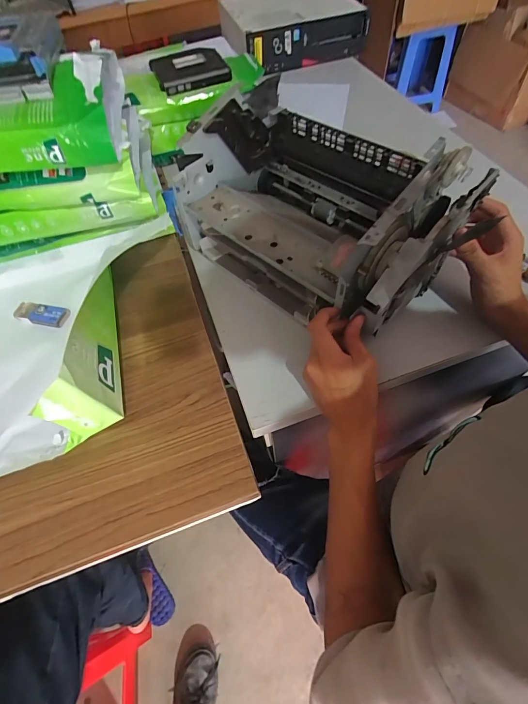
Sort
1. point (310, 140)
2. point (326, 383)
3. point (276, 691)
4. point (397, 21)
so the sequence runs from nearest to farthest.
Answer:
point (326, 383) → point (310, 140) → point (276, 691) → point (397, 21)

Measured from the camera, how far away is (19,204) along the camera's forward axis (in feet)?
1.544

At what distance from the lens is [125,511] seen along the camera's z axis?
0.368 metres

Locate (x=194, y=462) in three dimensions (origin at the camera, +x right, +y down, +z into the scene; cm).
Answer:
(-7.9, 12.6, 38.7)

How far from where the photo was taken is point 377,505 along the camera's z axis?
0.338 metres

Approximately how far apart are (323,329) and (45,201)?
430mm

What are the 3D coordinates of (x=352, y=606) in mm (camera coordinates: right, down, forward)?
(76, 219, 292)

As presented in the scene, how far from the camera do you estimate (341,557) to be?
0.322 meters

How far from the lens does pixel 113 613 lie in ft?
2.378

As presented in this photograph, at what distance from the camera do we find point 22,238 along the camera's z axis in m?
0.521

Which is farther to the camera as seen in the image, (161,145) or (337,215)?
(161,145)

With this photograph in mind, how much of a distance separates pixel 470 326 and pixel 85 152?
0.548 metres

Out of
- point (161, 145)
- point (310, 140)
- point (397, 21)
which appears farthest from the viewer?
point (397, 21)

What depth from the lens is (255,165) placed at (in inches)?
21.73

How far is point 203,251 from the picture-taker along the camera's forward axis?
546 mm

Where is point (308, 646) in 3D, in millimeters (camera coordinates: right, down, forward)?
(116, 768, 886)

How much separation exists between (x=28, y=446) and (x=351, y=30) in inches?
51.71

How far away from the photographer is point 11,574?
13.49 inches

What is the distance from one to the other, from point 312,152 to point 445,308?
305 mm

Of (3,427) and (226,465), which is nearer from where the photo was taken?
(226,465)

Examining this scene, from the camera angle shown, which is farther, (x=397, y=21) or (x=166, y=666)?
(x=397, y=21)

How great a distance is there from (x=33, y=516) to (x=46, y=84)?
19.45 inches

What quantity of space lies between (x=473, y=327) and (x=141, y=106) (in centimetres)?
70.2
